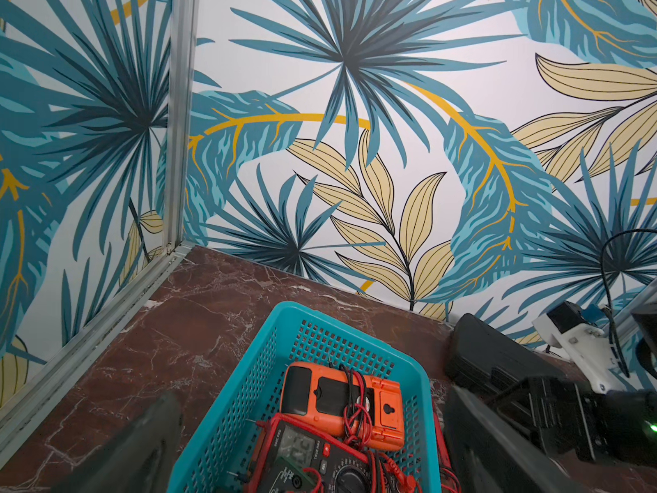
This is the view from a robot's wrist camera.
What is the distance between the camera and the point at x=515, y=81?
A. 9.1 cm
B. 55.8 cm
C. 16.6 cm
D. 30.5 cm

B

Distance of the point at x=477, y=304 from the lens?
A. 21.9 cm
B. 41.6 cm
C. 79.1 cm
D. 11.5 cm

C

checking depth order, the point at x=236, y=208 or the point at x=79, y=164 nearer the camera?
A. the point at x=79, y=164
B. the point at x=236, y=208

A

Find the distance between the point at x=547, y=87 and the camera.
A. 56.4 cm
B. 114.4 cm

A

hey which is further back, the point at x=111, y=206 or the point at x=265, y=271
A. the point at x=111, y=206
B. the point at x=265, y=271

B

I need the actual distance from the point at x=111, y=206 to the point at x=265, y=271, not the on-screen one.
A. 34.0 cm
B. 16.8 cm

A

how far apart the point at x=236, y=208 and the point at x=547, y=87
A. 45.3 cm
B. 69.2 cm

B

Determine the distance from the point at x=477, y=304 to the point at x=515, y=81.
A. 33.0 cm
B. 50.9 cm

B

